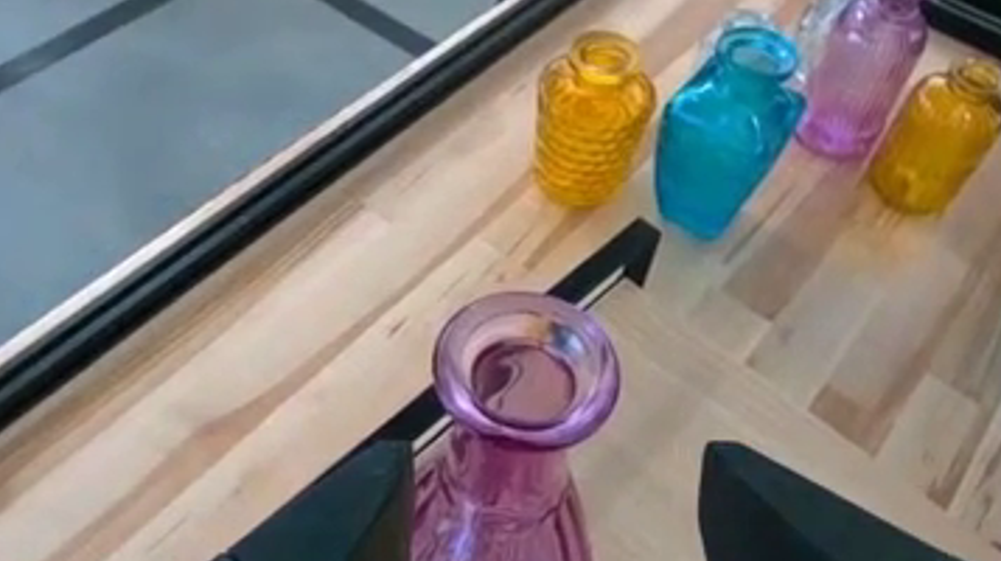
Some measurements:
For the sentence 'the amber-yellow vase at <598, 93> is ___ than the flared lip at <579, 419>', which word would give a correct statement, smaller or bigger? bigger
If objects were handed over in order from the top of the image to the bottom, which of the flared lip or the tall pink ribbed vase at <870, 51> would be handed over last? the flared lip
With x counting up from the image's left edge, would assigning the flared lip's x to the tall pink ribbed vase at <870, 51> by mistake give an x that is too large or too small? too small
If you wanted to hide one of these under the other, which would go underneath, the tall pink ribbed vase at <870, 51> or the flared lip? the flared lip
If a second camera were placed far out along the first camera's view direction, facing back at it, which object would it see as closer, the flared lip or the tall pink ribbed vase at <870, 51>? the tall pink ribbed vase
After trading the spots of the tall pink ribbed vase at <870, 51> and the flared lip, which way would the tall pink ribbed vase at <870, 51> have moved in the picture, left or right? left
